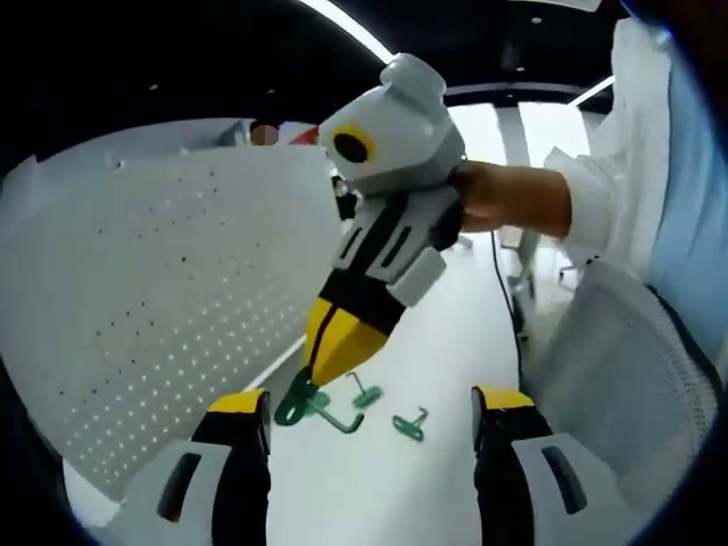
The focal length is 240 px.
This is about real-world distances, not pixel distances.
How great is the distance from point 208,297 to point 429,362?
1.070 feet

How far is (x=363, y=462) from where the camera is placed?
20.1cm

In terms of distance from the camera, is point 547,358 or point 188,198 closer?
point 547,358

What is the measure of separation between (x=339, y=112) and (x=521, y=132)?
5.65 meters

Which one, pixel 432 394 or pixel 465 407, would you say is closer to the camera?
pixel 465 407

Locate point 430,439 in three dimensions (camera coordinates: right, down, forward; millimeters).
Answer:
(68, 174, 212)

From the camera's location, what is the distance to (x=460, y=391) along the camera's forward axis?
0.26 meters

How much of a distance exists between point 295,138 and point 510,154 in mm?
4319

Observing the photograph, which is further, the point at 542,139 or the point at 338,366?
the point at 542,139

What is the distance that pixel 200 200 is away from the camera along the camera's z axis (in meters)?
0.26

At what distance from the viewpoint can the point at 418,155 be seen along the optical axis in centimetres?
11.0

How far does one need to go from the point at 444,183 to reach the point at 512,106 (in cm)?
574.1

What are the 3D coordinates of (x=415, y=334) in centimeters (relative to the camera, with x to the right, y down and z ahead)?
(8.2, 9.6, 39.9)

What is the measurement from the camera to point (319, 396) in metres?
0.29

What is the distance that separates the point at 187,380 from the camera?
236 millimetres

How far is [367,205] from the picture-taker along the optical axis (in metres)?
0.17

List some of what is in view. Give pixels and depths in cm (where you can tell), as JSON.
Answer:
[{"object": "white perforated mounting plate", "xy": [137, 307]}, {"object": "green hook", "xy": [300, 400], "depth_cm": 12.2}, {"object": "chair", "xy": [614, 375]}, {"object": "white table", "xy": [375, 489]}]

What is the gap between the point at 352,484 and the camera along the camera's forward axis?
0.18 m
